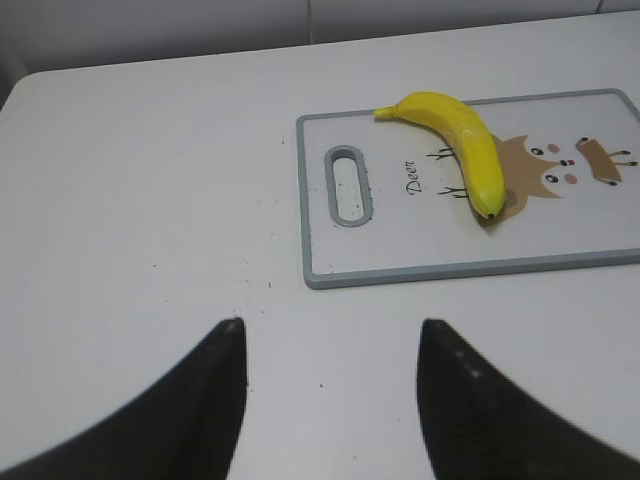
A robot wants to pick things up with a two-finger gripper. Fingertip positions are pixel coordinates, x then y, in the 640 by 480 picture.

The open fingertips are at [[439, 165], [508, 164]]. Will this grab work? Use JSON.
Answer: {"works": true}

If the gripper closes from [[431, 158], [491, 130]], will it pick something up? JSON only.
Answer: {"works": true}

